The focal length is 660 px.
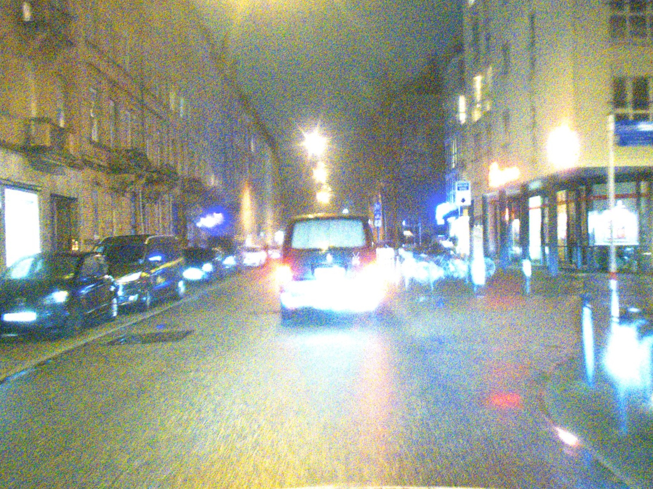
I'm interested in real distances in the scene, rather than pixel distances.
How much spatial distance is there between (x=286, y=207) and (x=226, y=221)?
4850cm

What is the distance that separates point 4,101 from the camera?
19197 millimetres

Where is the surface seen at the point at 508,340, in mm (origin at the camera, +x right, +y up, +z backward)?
(2717, -1362, -9829)

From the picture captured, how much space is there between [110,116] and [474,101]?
56.2 feet

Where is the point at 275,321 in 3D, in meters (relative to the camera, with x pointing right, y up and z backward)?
(-0.94, -1.35, -12.21)

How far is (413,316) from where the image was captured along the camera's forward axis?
1292 cm

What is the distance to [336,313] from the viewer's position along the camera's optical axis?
38.0ft

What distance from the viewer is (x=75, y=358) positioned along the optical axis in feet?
31.3

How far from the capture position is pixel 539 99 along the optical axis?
22.5 metres

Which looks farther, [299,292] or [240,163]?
[240,163]

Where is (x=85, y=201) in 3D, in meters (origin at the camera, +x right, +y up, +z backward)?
(-8.79, 1.49, -24.59)

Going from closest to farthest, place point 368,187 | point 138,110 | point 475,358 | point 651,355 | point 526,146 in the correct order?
point 651,355 → point 475,358 → point 526,146 → point 138,110 → point 368,187

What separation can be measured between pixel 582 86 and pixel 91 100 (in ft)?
58.5

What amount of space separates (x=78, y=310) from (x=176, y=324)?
1.86m

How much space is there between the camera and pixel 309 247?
11664 millimetres

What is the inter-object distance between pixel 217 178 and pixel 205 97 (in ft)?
22.6

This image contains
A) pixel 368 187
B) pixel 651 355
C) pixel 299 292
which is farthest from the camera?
pixel 368 187

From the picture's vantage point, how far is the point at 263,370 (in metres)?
7.80

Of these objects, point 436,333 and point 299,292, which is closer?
point 436,333

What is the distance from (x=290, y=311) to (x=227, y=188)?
49.2m

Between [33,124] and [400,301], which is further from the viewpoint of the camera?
[33,124]

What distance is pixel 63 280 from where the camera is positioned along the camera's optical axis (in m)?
11.6

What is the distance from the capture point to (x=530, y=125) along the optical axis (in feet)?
76.8
